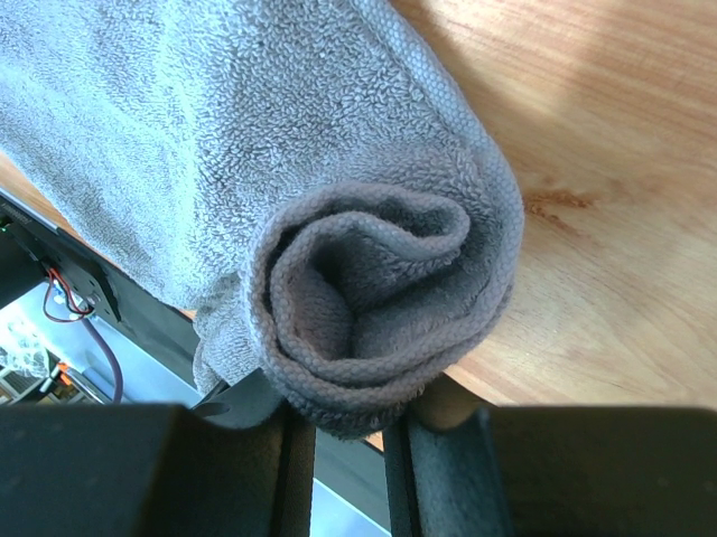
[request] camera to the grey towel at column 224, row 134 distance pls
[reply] approximately 11.9 centimetres
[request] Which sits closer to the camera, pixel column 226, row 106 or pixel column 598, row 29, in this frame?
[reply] pixel column 598, row 29
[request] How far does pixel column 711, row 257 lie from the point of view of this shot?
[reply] approximately 9.1 centimetres
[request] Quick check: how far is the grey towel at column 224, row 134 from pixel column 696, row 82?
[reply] approximately 10.5 centimetres
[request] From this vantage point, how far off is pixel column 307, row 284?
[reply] approximately 9.6 centimetres
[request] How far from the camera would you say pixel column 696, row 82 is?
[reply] approximately 7.5 centimetres
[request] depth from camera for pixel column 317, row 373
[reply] approximately 8.2 centimetres
